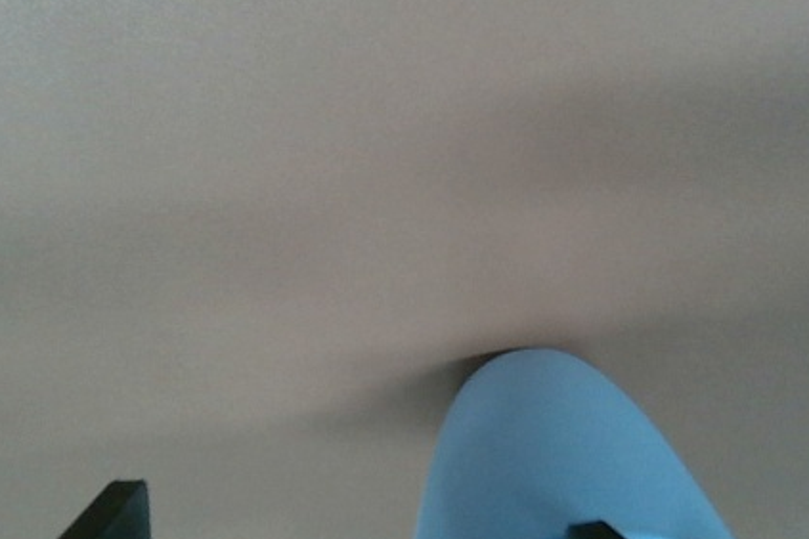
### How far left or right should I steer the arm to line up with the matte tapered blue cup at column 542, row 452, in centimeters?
Right by 3.8 centimeters.

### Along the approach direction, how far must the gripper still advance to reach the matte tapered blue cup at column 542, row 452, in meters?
0.006 meters.

